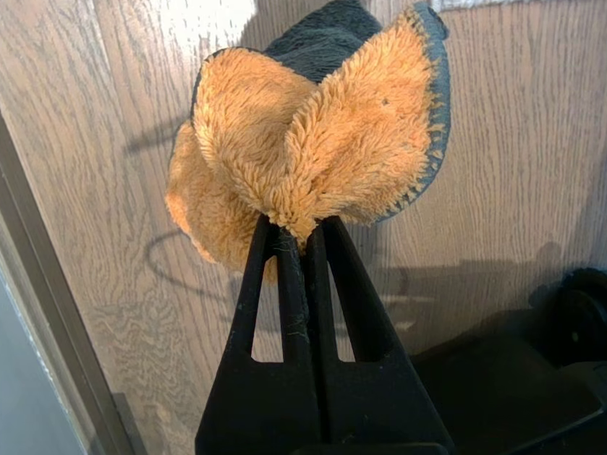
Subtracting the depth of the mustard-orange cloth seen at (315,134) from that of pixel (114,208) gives thirty-five centimetres.
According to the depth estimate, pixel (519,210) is fifty-two centimetres from the camera.
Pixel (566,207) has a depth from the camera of fifty-three centimetres.
